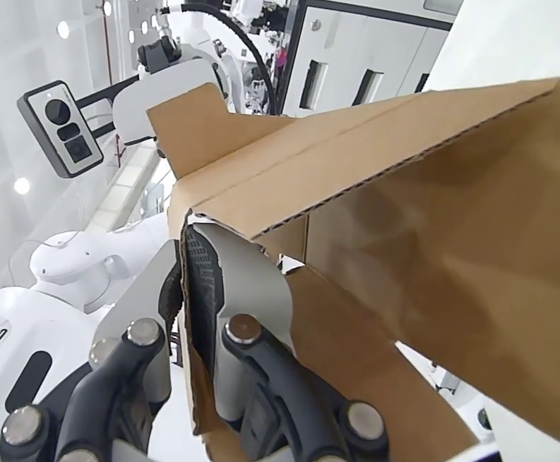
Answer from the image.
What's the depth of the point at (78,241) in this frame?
51.5 centimetres
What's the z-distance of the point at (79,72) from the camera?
566.3 centimetres
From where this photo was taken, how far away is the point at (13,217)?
463.3 centimetres
